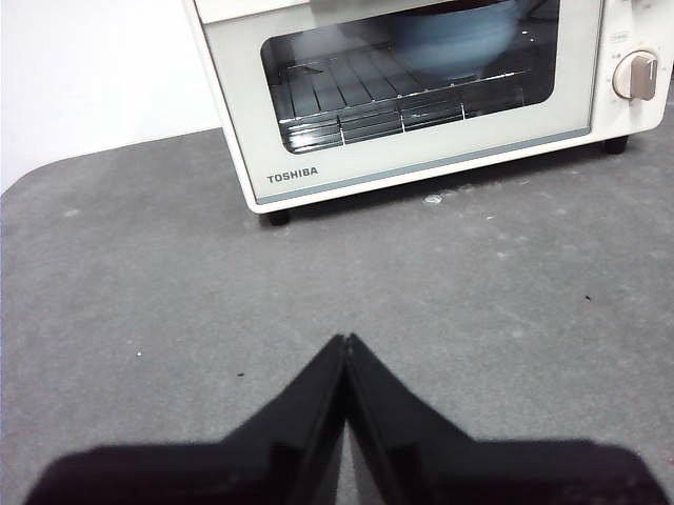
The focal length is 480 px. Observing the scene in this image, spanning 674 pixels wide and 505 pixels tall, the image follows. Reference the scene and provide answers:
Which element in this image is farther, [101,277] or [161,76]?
[161,76]

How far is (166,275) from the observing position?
396 millimetres

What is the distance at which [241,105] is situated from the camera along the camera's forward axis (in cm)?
35.6

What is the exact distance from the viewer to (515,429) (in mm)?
229

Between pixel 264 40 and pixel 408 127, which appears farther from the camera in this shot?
pixel 408 127

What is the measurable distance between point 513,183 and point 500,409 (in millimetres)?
247

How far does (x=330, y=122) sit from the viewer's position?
0.376m

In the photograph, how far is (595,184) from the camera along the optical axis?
15.94 inches

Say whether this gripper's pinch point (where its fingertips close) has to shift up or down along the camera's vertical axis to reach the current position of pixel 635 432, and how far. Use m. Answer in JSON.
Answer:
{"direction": "down", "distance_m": 0.055}

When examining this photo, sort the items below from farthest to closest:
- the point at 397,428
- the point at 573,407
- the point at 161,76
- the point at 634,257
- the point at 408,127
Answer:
the point at 161,76 → the point at 408,127 → the point at 634,257 → the point at 573,407 → the point at 397,428

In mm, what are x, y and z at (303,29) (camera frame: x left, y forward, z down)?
(29, 335, -156)

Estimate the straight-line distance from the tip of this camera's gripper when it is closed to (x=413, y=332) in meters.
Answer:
0.168

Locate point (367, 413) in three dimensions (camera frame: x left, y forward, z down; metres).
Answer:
(-0.004, 0.089, 0.030)

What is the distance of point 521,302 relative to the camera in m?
0.301

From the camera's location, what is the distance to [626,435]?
0.218 meters

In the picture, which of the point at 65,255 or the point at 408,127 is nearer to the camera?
the point at 408,127

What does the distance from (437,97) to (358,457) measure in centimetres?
33.1

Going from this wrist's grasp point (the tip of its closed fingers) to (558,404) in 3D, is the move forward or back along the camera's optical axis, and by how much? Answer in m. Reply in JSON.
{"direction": "forward", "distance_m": 0.104}

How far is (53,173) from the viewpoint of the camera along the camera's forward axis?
66.6cm

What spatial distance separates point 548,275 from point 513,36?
0.602 ft

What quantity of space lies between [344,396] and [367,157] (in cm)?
30.5

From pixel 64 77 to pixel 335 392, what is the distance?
0.732 m

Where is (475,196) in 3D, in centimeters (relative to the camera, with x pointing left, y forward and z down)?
(-11.5, 42.2, -5.0)

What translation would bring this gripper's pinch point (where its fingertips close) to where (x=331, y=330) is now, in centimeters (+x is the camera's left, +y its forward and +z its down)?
(0.9, 17.5, 2.3)

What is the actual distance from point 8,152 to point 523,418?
77.8 centimetres

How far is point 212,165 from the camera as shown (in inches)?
23.22

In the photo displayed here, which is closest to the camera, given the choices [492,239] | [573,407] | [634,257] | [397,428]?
[397,428]
